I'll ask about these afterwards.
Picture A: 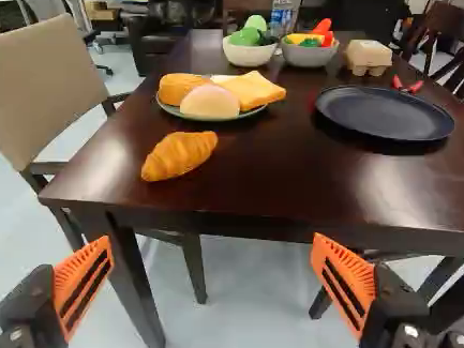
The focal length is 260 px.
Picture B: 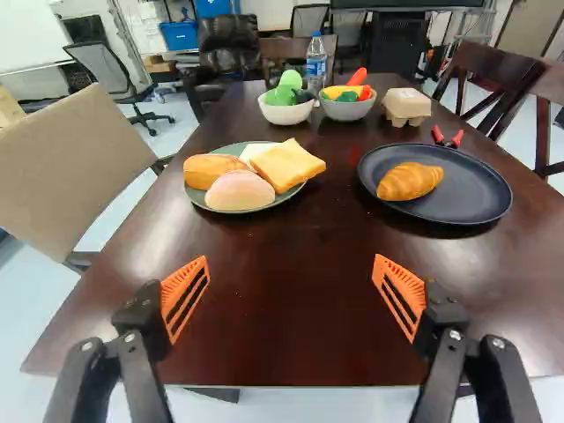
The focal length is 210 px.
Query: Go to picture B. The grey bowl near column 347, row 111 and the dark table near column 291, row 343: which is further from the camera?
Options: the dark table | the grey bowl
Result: the grey bowl
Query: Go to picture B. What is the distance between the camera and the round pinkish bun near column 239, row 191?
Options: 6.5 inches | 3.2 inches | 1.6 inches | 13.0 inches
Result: 13.0 inches
